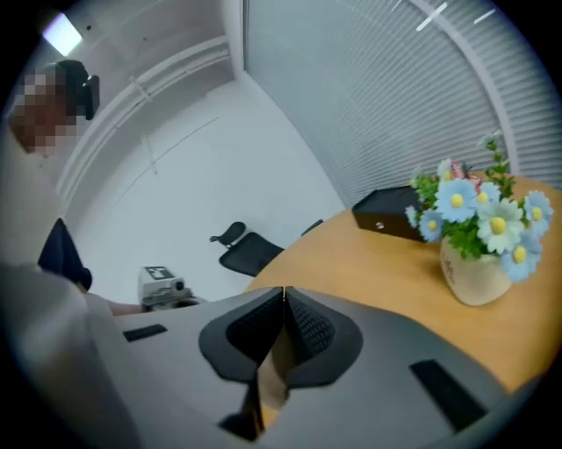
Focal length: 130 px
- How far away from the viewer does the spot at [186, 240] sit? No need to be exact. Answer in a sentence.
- The z-distance from the camera to the spot at [186, 240] is 115 cm.
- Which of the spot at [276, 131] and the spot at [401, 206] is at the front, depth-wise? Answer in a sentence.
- In this photo, of the spot at [276, 131] and the spot at [401, 206], the one closer to the camera is the spot at [401, 206].
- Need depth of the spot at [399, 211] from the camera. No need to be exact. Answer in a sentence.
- The spot at [399, 211] appears at a camera distance of 23 cm.
